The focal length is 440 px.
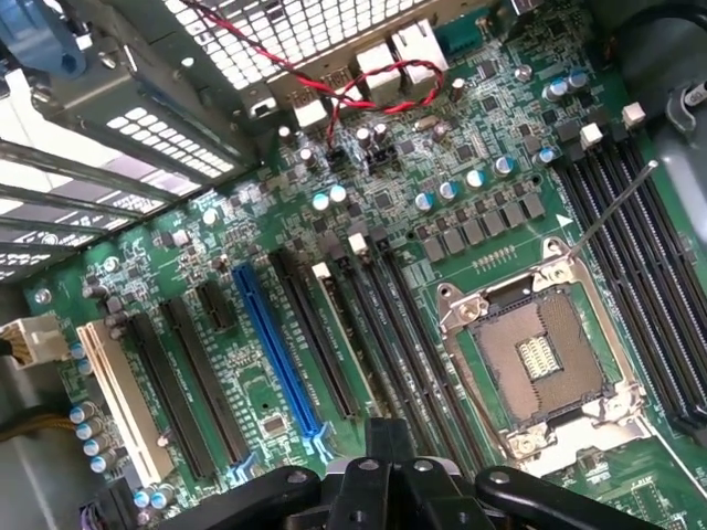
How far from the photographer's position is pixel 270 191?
8.72 inches

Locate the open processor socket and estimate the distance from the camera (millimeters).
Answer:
(541,359), 212 millimeters

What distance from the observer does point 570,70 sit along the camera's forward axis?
0.688ft

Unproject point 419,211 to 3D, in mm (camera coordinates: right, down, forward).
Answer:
(33, -29, 216)

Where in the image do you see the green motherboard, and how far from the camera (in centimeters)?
(486,243), 21.4 centimeters

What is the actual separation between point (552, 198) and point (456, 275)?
6.0 centimetres

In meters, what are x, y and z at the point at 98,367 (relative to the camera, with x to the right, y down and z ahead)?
(-0.125, 0.048, 0.212)

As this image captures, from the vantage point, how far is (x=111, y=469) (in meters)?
0.227

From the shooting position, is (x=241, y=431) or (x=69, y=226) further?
(x=241, y=431)

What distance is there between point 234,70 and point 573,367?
20.2 cm

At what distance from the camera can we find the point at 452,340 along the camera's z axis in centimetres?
21.5

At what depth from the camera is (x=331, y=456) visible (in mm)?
207

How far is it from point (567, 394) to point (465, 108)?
0.149 metres

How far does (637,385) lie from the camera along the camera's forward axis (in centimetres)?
20.8

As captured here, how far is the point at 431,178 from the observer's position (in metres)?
0.215

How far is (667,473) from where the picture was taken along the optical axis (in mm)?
209

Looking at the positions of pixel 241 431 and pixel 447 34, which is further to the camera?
pixel 241 431

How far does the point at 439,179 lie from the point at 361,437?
0.135 meters
